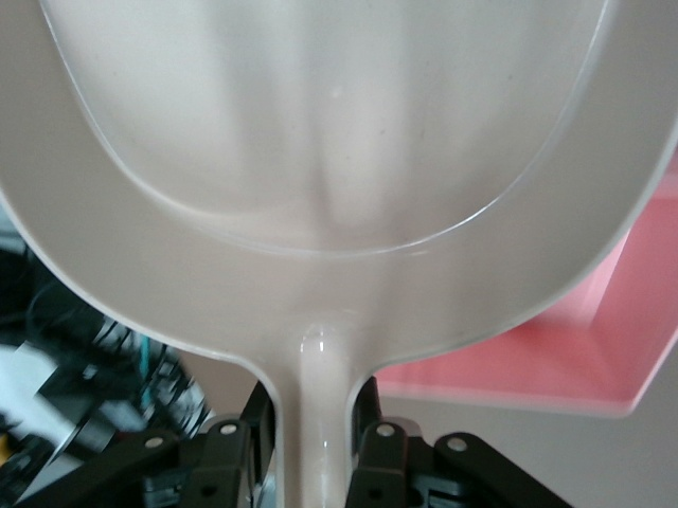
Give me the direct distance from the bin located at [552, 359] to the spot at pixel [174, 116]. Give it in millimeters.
432
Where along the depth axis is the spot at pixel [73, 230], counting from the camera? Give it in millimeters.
145
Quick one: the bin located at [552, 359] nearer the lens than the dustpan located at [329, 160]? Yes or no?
no
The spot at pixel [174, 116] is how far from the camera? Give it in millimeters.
173
